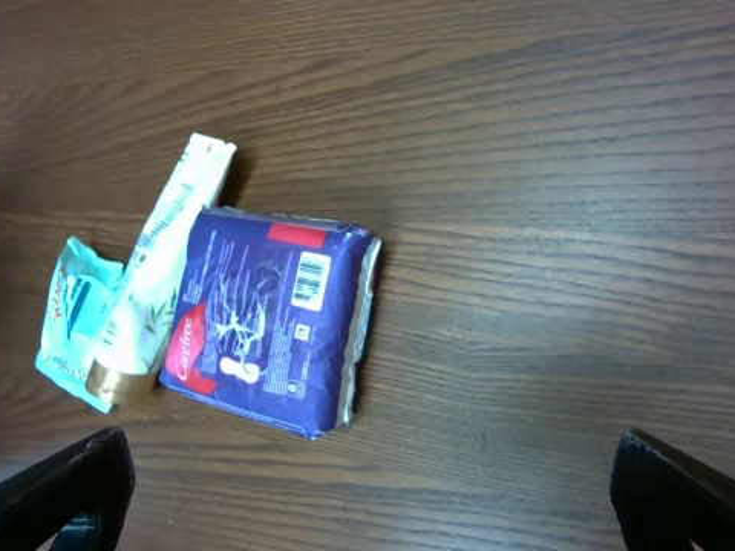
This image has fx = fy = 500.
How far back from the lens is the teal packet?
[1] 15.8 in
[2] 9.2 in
[1] 15.8 in

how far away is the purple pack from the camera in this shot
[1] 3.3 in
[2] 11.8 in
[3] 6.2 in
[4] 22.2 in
[2] 11.8 in

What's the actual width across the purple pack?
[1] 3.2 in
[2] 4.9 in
[2] 4.9 in

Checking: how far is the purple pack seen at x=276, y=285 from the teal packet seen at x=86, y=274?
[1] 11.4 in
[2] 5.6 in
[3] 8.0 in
[3] 8.0 in

